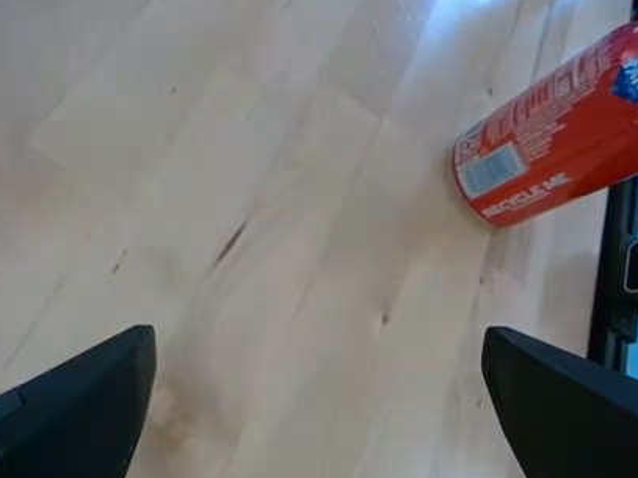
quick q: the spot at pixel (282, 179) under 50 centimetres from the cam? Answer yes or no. Yes
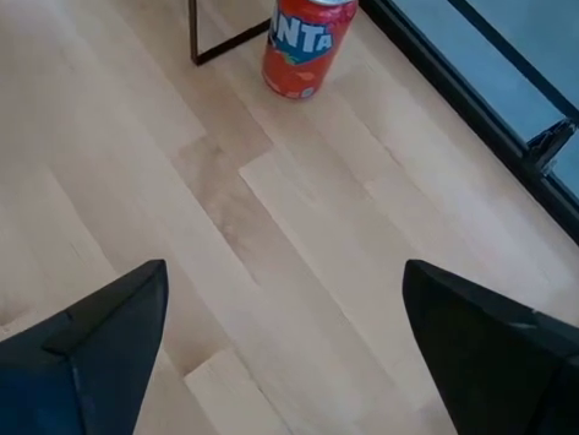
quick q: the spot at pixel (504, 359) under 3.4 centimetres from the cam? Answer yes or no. No
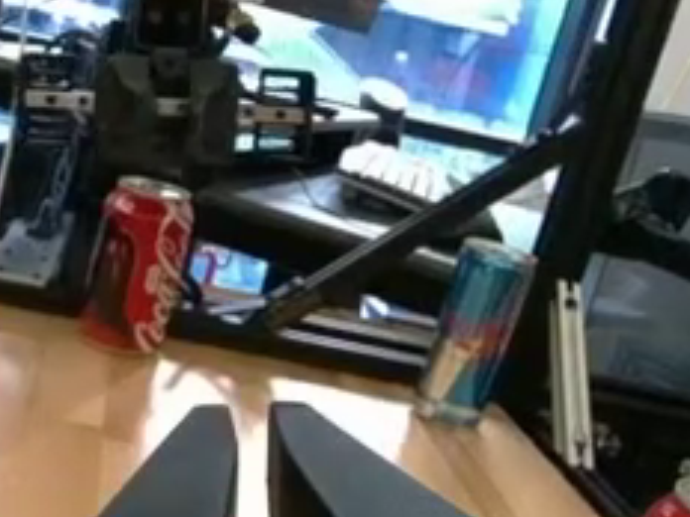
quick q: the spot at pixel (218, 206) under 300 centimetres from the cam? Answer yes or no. Yes
